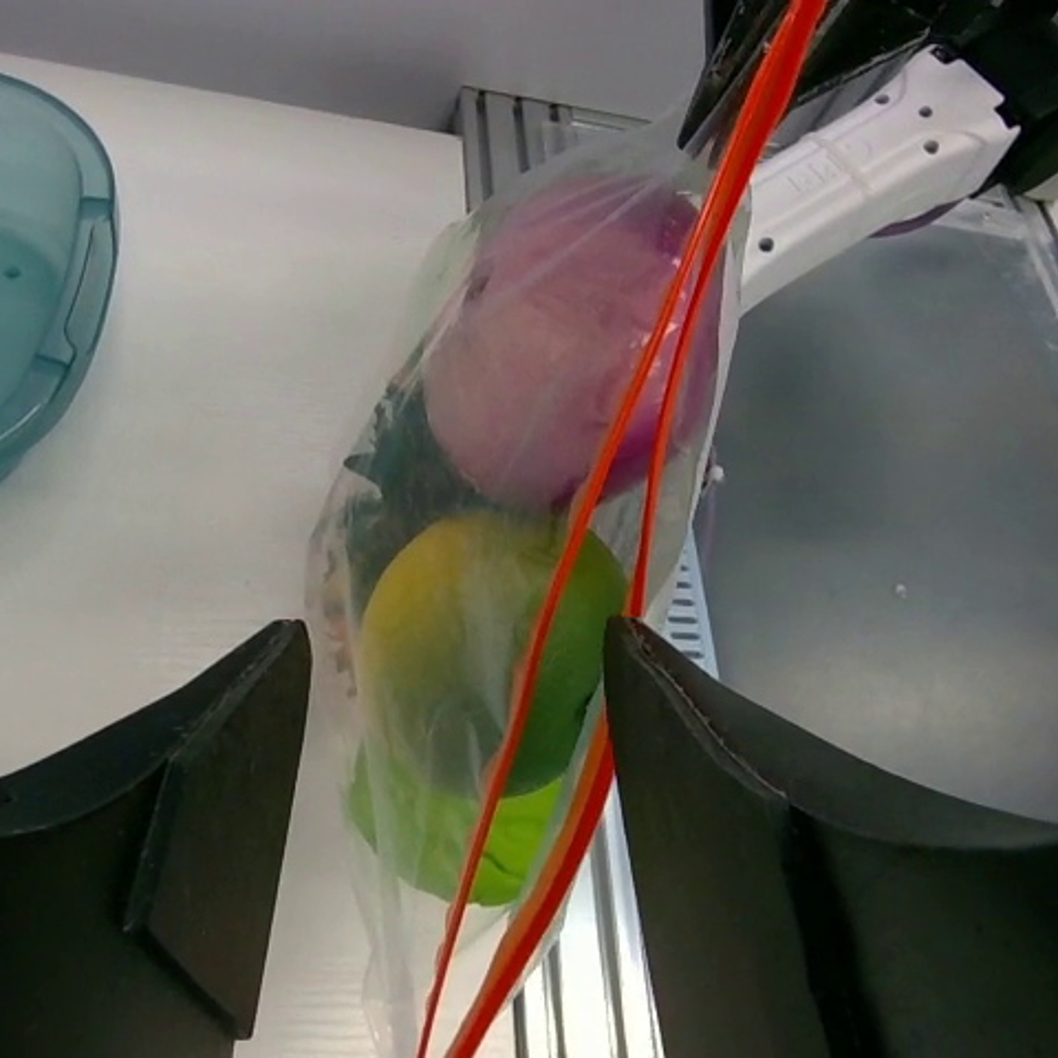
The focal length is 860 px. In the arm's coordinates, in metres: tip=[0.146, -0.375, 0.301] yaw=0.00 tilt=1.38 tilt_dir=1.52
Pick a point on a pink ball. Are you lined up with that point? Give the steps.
Pink ball: pixel (532, 364)
Where the gripper would land, going straight down: (323, 866)
Gap right in the picture ≈ 0.015 m
Gap up in the picture ≈ 0.058 m
Picture right, in the arm's axes = (cos(yaw), sin(yaw)) = (cos(0.00), sin(0.00)) = (1.000, 0.000)
Picture up, in the arm's axes = (-sin(yaw), cos(yaw)) = (0.000, 1.000)
Move = gap right * picture right + gap up * picture up = 0.015 * (1.000, 0.000) + 0.058 * (0.000, 1.000) = (0.015, 0.058) m
Goal = tip + move = (0.146, -0.375) + (0.015, 0.058) = (0.161, -0.317) m
Length of the move = sqrt(0.015^2 + 0.058^2) = 0.060 m
Lined up (within 0.02 m)? 0.060 >= 0.02, so no
